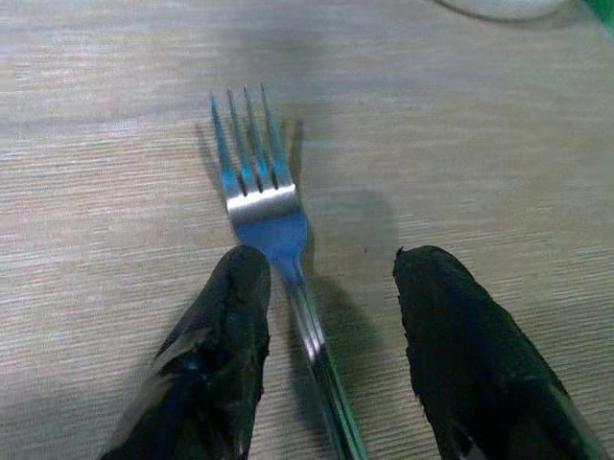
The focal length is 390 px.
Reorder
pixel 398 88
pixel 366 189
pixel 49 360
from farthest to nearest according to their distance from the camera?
pixel 398 88, pixel 366 189, pixel 49 360

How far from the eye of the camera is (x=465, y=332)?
7.1 cm

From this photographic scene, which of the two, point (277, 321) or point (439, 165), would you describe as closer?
point (277, 321)

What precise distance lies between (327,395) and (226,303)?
5.5 centimetres

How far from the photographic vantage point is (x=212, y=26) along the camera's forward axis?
7.76 inches

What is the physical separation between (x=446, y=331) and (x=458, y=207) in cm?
9.4

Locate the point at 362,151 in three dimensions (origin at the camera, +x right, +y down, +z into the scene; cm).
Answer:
(2.3, -3.2, 16.7)

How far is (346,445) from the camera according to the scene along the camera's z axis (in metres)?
0.11

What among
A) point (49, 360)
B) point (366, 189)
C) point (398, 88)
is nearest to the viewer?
point (49, 360)

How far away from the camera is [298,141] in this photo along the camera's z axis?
6.49 inches

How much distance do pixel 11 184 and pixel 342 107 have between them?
13.5 centimetres

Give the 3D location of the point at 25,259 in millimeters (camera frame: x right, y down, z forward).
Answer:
(-93, 11, 128)

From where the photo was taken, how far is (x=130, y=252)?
13.3 cm

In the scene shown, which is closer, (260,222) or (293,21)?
(260,222)

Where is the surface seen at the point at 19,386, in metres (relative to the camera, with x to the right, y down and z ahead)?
(-0.082, 0.046, 0.111)

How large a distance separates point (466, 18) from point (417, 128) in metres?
0.09

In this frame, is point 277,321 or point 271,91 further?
point 271,91

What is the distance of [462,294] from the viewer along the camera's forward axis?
0.243 ft

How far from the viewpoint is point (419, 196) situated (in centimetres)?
16.0

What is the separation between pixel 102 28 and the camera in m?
0.19

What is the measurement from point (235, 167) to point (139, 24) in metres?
0.11

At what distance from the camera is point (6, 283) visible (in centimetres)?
12.4
